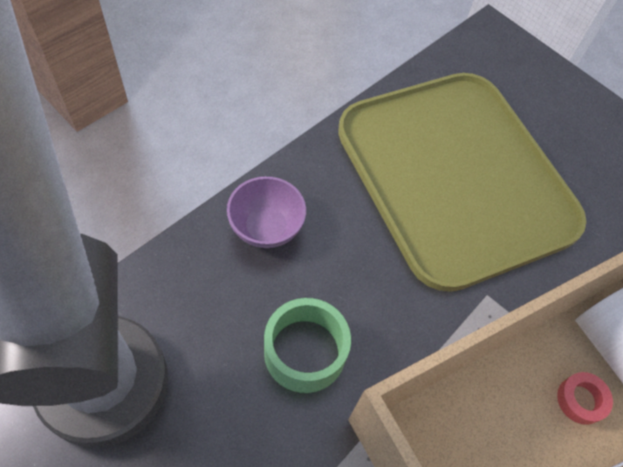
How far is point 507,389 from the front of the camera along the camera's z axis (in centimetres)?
68.3

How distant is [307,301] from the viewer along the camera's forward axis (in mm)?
671

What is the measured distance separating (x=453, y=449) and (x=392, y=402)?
85 millimetres

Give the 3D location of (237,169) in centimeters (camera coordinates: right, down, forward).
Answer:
(-19.8, -17.2, 164.6)

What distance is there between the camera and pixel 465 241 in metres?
0.774

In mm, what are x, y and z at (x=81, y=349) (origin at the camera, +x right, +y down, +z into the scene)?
(-168, 85, 448)

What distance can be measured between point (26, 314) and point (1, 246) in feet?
0.291

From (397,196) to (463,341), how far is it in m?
0.268

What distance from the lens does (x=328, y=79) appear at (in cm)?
182.6

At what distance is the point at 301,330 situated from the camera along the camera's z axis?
0.705 metres

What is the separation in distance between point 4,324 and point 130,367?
0.724 ft

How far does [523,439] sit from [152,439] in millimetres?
395

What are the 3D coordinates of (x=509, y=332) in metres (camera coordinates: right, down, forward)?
(0.207, 0.104, 0.637)

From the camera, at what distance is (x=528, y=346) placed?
0.711m

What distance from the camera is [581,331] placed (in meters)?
0.724

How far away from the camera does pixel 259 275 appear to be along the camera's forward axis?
73.5 cm

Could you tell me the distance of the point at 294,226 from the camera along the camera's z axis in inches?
29.73

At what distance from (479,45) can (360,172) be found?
322 mm
